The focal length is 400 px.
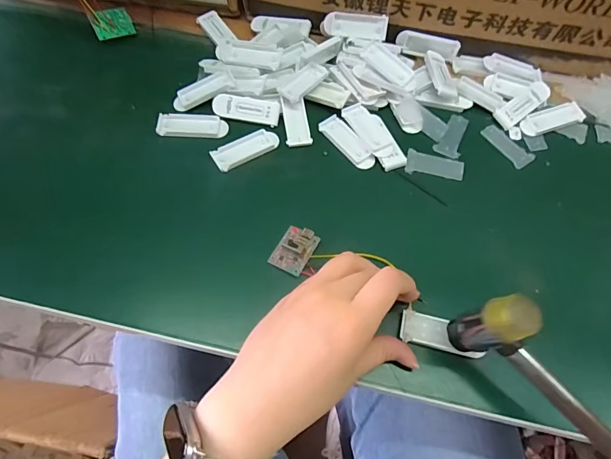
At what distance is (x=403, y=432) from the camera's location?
1.221 ft

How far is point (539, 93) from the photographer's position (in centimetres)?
37.0

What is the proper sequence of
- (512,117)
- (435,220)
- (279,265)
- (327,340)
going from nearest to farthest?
(327,340)
(279,265)
(435,220)
(512,117)

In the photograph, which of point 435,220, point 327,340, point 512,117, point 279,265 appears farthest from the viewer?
point 512,117

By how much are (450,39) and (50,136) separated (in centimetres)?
35.9

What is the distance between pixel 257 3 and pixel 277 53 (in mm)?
69

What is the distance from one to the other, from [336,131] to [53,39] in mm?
285

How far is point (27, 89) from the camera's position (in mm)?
351

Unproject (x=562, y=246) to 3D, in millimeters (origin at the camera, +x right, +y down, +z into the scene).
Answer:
(202, 14, 316)

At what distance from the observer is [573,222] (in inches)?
12.79

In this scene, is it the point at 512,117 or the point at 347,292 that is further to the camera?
the point at 512,117

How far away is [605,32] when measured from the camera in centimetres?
34.4

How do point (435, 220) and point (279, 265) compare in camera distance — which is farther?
point (435, 220)

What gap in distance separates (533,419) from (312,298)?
16.3 cm

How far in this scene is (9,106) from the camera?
1.115ft

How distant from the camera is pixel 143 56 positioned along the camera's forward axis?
0.38m

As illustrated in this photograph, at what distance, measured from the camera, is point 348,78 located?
36.1 centimetres

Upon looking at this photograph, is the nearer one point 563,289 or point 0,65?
point 563,289

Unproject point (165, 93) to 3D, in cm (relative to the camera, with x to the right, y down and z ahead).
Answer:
(-12.4, -12.1, 35.6)

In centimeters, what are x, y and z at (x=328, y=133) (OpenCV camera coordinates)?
(2.0, -8.3, 34.7)

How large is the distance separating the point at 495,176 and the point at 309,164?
15.8 centimetres

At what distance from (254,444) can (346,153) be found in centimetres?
22.8

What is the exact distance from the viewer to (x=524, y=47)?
1.225 ft
